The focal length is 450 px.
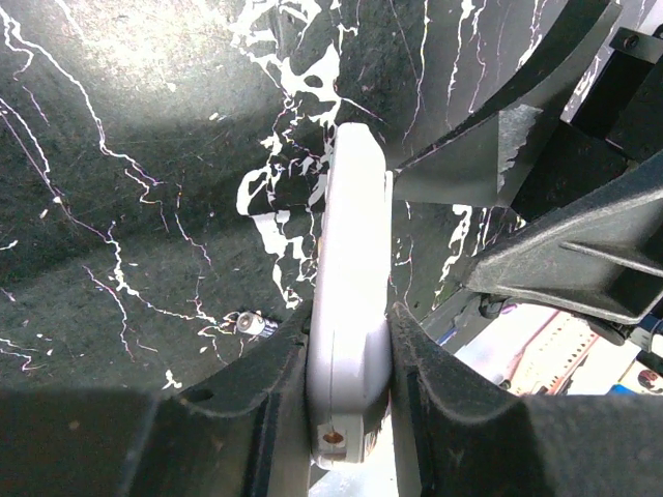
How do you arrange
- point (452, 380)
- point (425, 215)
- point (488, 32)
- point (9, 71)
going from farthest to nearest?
point (425, 215) > point (488, 32) > point (9, 71) > point (452, 380)

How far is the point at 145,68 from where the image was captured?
13.3 cm

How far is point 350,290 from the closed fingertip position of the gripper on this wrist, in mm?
34

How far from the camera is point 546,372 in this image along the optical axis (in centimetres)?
77.4

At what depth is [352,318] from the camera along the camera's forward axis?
0.360 ft

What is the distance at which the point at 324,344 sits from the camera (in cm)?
10.5

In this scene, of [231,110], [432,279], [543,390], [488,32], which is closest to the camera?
[231,110]

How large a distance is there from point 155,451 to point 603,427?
3.5 cm

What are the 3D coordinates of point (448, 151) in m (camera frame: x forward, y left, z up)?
(0.189, -0.050, 0.041)

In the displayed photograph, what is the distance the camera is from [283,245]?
21.3 cm

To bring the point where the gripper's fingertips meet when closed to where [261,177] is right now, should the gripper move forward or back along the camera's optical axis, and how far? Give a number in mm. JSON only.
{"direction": "forward", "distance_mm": 34}

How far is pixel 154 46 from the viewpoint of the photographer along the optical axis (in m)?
0.131

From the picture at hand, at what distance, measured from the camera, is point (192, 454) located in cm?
4.5

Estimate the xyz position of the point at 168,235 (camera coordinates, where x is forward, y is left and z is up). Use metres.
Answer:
(0.168, 0.060, 0.005)

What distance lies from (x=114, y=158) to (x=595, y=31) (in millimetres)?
189

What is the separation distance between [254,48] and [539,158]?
14.1 cm

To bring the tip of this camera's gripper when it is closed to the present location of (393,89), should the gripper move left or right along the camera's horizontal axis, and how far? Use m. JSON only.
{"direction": "right", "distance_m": 0.022}

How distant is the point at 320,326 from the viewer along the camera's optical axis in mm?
109

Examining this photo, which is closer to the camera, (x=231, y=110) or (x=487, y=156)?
(x=231, y=110)

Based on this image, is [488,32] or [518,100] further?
[488,32]

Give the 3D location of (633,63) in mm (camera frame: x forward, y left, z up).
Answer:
(184, -130, 80)

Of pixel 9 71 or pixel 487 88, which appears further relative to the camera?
pixel 487 88

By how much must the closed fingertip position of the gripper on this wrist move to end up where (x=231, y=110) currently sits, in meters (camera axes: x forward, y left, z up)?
(0.009, 0.041, 0.067)

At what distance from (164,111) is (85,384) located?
112 millimetres

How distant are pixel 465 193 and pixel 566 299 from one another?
7.0cm

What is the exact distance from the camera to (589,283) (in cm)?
16.8

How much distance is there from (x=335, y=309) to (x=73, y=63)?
0.308 ft
